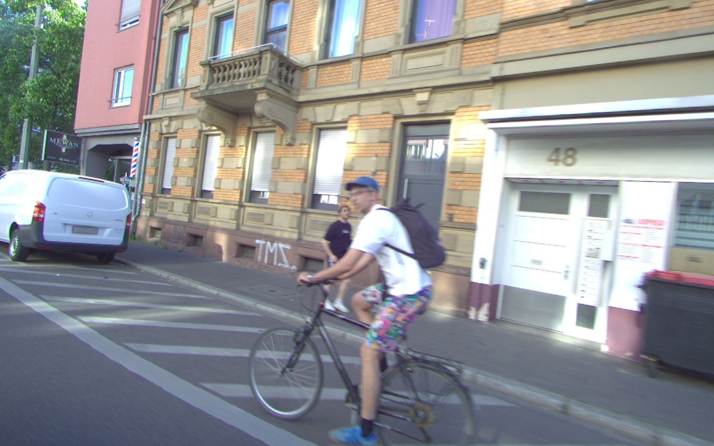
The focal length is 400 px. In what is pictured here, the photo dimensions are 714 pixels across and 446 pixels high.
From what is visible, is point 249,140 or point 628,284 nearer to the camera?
point 628,284

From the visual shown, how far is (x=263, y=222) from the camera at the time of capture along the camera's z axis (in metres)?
11.0

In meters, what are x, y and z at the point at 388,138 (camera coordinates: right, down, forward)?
(0.69, -1.76, 8.60)

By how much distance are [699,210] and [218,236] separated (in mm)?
11005

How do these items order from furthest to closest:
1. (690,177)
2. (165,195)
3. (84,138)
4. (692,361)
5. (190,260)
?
(84,138), (165,195), (190,260), (690,177), (692,361)

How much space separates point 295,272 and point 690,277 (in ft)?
24.7

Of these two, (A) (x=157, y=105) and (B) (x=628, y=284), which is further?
(A) (x=157, y=105)

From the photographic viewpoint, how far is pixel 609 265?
21.3ft

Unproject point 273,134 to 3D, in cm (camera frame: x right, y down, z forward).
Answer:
(-233, -239, 1123)

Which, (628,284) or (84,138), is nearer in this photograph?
(628,284)

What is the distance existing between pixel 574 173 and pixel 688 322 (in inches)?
102

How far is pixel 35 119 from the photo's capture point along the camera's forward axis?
2126 centimetres

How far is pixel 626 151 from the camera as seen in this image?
6052 mm

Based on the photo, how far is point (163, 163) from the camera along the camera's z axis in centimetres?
1450

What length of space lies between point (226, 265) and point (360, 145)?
517 centimetres

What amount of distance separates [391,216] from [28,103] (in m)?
27.5

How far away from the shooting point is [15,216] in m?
8.26

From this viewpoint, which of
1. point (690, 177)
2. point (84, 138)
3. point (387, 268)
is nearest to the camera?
point (387, 268)

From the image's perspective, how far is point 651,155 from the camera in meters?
5.86

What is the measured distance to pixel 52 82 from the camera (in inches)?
879

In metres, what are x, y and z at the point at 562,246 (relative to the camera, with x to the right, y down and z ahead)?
(3.63, 0.40, 6.93)

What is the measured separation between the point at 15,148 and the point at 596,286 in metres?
32.4

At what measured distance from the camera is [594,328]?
6.57 metres
